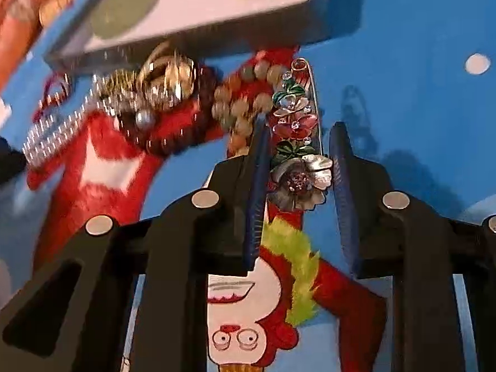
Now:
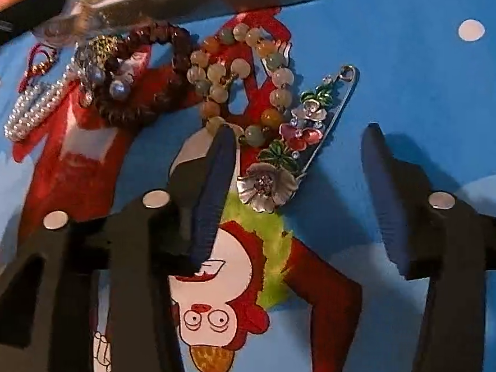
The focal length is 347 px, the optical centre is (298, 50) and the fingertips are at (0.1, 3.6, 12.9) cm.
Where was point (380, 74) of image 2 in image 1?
[394, 105]
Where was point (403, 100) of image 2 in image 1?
[416, 127]
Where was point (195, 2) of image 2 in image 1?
[214, 41]
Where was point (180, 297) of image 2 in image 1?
[209, 318]
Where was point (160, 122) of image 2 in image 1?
[185, 154]
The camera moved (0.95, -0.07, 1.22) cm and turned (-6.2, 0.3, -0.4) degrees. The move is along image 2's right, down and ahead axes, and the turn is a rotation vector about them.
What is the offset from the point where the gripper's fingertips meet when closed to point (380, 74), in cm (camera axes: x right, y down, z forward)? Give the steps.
Match in image 1: (394, 105)
Lens distortion: too large to triangulate
Depth by eye: about 14.9 cm
Right of the camera = (x - centre x) * depth / focal length = (380 - 298) * 14.9 / 347 = 3.5 cm
Down from the camera = (y - centre y) * depth / focal length = (74 - 50) * 14.9 / 347 = 1.0 cm
From the fingertips = (right, down, depth) - fingertips = (3.5, 1.0, 14.9) - (0.1, 3.6, 12.9) = (3.4, -2.6, 2.0) cm
Between the fingers? no
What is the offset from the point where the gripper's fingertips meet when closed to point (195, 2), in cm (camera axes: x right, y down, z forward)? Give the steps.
Match in image 1: (214, 41)
Lens distortion: too large to triangulate
Depth by eye: about 20.6 cm
Right of the camera: about -6.3 cm
Down from the camera: about -3.0 cm
From the fingertips = (right, down, depth) - fingertips = (-6.3, -3.0, 20.6) - (0.1, 3.6, 12.9) = (-6.4, -6.6, 7.7) cm
Between the fingers? no
